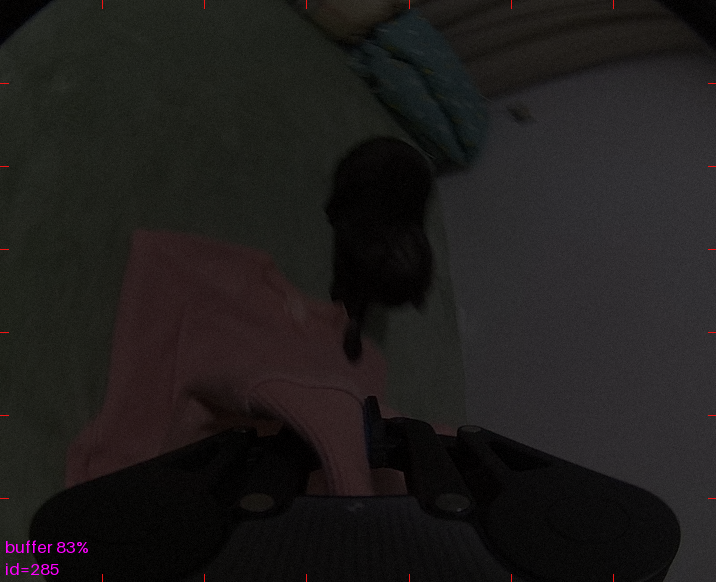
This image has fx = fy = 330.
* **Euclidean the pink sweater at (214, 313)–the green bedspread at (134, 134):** 24.9 cm
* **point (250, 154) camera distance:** 44.9 cm
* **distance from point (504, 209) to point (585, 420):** 75.4 cm
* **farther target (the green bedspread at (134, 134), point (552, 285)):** Point (552, 285)
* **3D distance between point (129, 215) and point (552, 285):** 98.9 cm
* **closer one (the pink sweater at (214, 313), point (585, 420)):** The pink sweater at (214, 313)
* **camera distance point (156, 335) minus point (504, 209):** -76.8 cm
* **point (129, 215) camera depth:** 28.2 cm
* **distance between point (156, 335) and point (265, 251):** 20.6 cm
